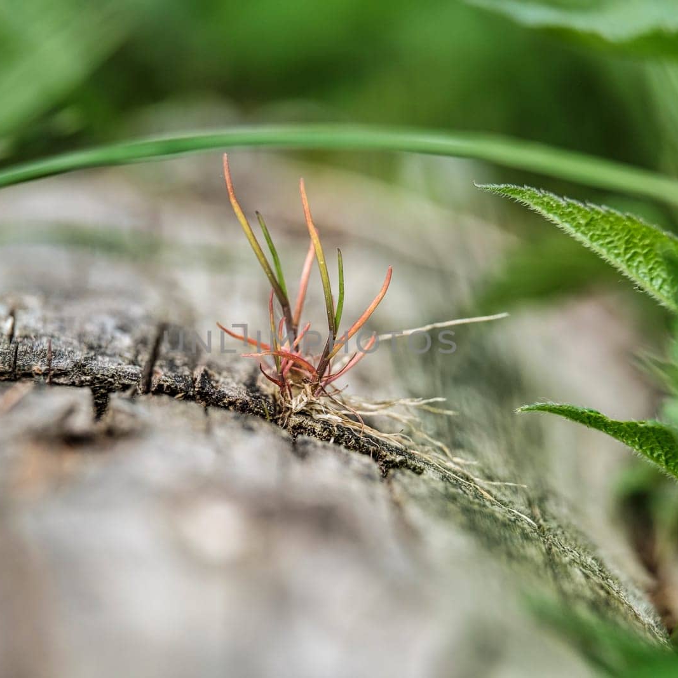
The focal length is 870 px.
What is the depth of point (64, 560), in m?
0.100
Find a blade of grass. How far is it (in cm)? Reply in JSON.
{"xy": [319, 139], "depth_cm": 14.7}
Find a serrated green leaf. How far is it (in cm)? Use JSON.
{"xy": [614, 238], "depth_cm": 13.2}
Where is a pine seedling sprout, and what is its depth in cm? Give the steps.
Pixel: (326, 367)
Edges: (225, 157), (530, 523)
Size in the image = sqrt((530 - 225)^2 + (523 - 157)^2) = 476 px
Actual size ≈ 7.6 cm
Distance = focal length * actual size / size in the image = 870 * 7.6 / 476 = 13.9 cm
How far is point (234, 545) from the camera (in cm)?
10.5
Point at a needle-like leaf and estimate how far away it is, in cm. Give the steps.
Pixel: (321, 261)
Edges: (300, 180), (335, 335)
Size in the image = sqrt((335 - 300)^2 + (335 - 180)^2) = 159 px
Actual size ≈ 2.5 cm
Distance = focal length * actual size / size in the image = 870 * 2.5 / 159 = 13.7 cm
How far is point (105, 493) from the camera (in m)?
0.107
